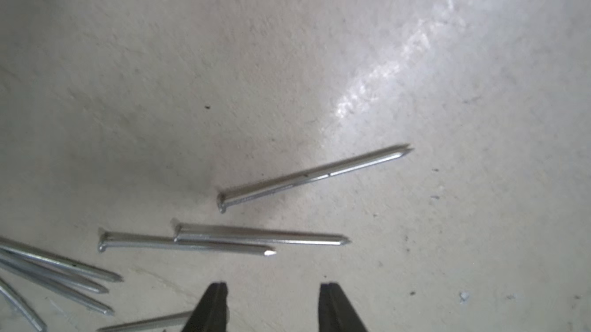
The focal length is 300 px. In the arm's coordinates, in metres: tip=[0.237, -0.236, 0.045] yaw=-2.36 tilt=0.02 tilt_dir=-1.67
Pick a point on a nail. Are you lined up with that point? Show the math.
Nail: at (244, 194)
Going straight down, the gripper lands at: (279, 224)
Gap right in the image ≈ -0.014 m
Gap up in the image ≈ 0.016 m
Image right, in the arm's axes = (cos(yaw), sin(yaw)) = (cos(-2.36), sin(-2.36)) = (-0.710, -0.704)
Image up, in the arm's axes = (-sin(yaw), cos(yaw)) = (0.704, -0.710)
Move = gap right * image right + gap up * image up = -0.014 * (-0.710, -0.704) + 0.016 * (0.704, -0.710) = (0.021, -0.002) m
Target = tip + move = (0.237, -0.236) + (0.021, -0.002) = (0.258, -0.238) m
Length of the move = sqrt(0.021^2 + (-0.002)^2) = 0.021 m
Lined up (within 0.02 m)? 0.021 >= 0.02, so no
